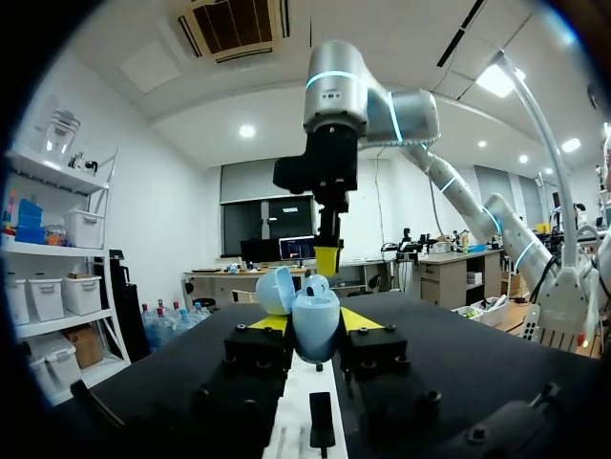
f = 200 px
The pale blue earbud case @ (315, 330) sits 0.1 m from the camera.
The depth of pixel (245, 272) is 2.3 m.
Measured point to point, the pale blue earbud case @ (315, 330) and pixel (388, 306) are 0.5 m apart.
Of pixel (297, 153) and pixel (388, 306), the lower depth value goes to pixel (388, 306).
